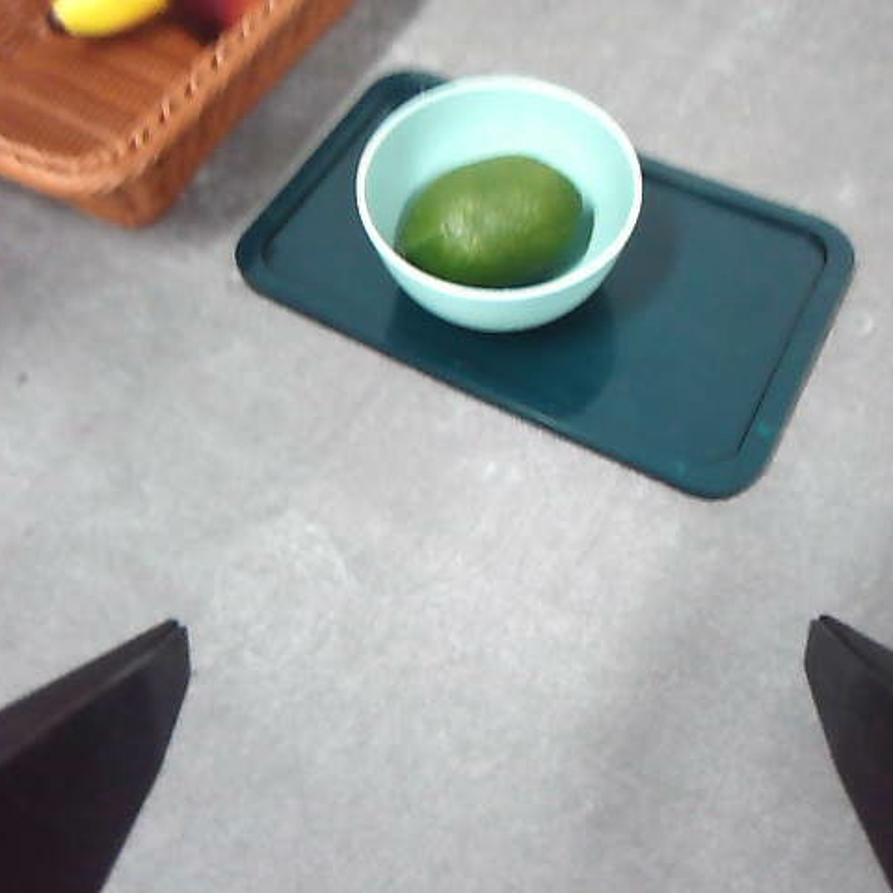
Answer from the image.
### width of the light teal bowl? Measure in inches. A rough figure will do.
5 inches.

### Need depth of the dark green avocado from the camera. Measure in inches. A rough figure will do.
14 inches.

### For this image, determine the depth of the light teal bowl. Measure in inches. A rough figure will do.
15 inches.

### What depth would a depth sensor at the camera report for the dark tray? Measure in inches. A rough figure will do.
15 inches.

